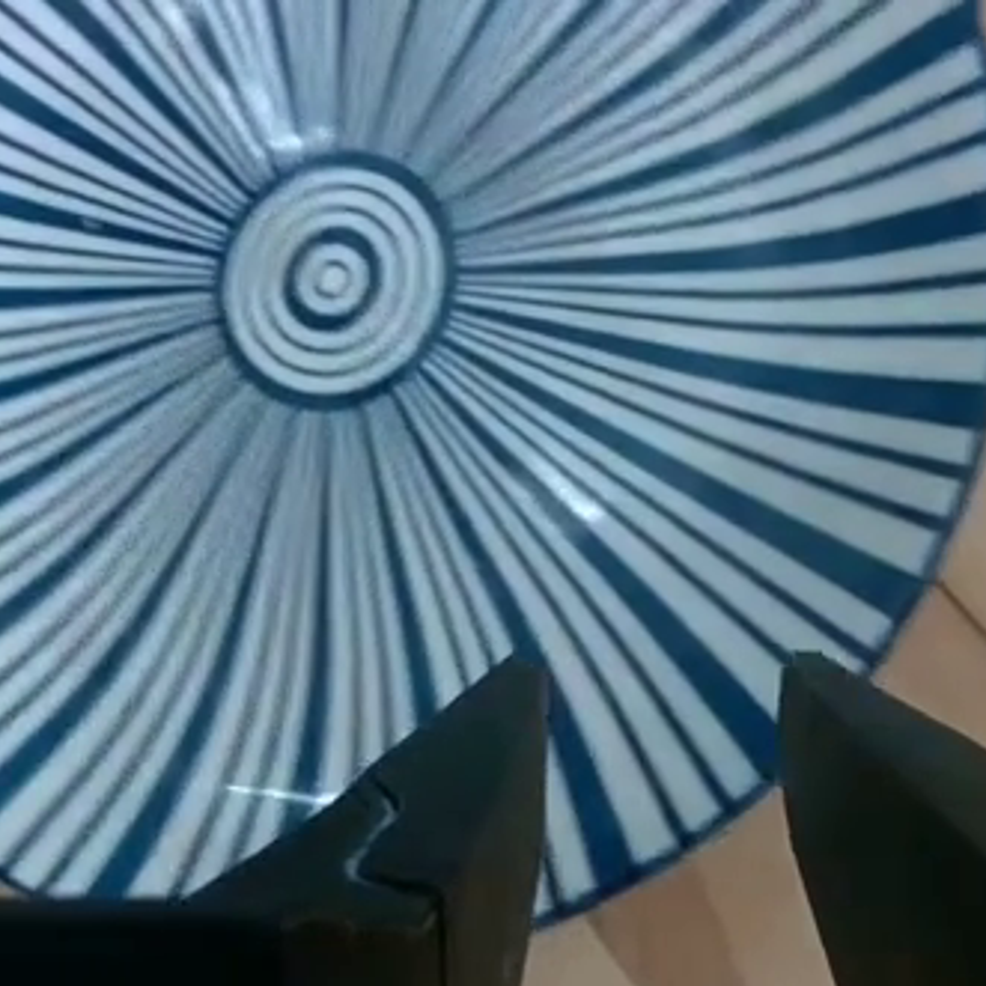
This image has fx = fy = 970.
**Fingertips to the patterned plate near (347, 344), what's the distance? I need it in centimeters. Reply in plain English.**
About 9.4 centimeters from the patterned plate.

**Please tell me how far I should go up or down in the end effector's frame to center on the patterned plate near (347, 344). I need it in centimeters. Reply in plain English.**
It's 2.7 centimeters up.

